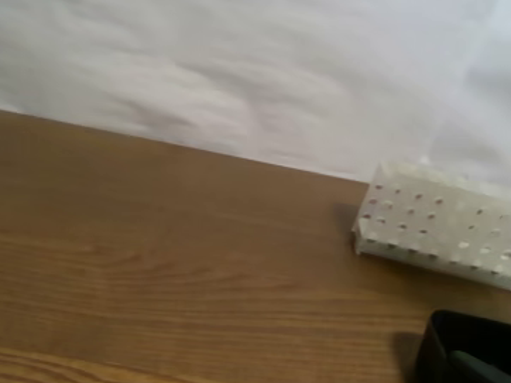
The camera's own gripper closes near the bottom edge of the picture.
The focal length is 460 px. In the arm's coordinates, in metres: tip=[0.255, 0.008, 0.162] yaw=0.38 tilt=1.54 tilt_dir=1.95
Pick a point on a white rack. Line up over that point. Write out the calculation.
White rack: pixel (446, 224)
Spot straight below the gripper: below the picture
Error right in the picture ≈ 0.243 m
Error up in the picture ≈ 0.348 m
Picture right, in the arm's axes = (cos(yaw), sin(yaw)) = (cos(0.38), sin(0.38)) = (0.929, 0.371)
Picture up, in the arm's axes = (-sin(yaw), cos(yaw)) = (-0.371, 0.929)
Move = error right × picture right + error up × picture up = 0.243 × (0.929, 0.371) + 0.348 × (-0.371, 0.929) = (0.097, 0.413) m
Goal = tip + move = (0.255, 0.008) + (0.097, 0.413) = (0.352, 0.421) m
Distance to move = √(0.097² + 0.413²) = 0.424 m
Lined up already (within 0.02 m)? 0.424 ≥ 0.02, so no
